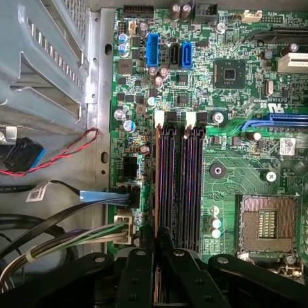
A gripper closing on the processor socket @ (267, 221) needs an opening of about 0.043 meters.
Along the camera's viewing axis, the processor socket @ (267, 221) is 0.186 meters out.
